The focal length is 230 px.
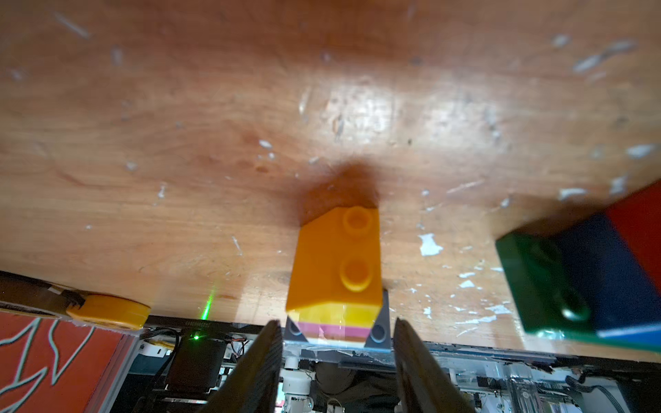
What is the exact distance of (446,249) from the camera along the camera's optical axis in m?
0.10

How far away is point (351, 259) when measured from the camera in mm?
68

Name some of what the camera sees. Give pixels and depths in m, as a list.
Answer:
- lego bricks [336, 265]: 0.069 m

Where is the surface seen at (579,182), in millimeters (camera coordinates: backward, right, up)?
(-67, 72, 5)

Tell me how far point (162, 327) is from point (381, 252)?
41.2cm

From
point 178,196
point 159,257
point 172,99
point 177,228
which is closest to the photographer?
point 172,99

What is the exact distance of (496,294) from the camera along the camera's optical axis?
14.2cm

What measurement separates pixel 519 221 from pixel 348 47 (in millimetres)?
83

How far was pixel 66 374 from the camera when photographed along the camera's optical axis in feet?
1.45

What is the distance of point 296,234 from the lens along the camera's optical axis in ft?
0.34

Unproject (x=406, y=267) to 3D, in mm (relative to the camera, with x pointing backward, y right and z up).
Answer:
(-123, 39, -34)

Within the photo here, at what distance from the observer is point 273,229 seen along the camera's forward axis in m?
0.10

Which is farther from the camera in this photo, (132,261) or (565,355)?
(565,355)

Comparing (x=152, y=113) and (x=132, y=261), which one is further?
(x=132, y=261)

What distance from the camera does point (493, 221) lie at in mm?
85

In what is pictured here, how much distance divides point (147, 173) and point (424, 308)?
18.8cm

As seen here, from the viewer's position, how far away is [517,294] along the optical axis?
82 mm

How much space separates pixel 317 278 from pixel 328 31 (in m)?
0.06
